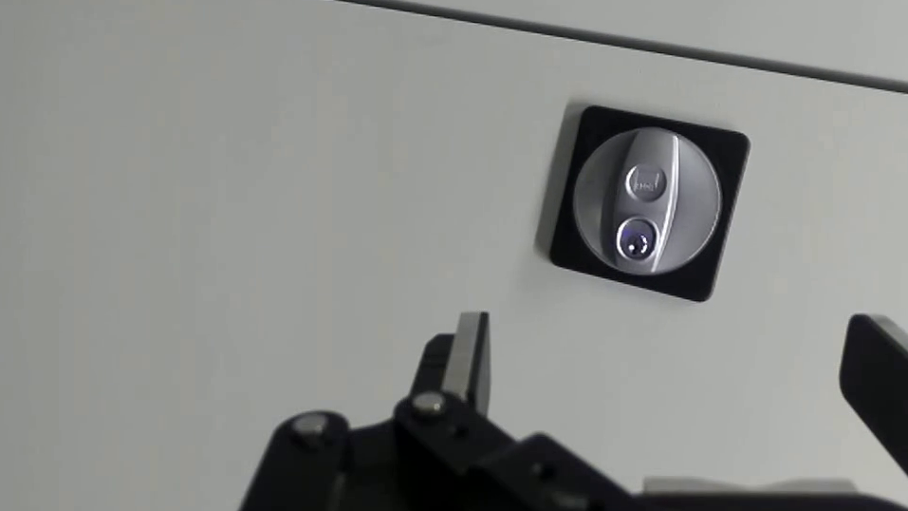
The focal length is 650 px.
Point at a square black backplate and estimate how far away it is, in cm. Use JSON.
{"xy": [685, 282], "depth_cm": 32.9}
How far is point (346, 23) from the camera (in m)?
0.380
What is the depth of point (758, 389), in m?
0.329
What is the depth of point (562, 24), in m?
0.352
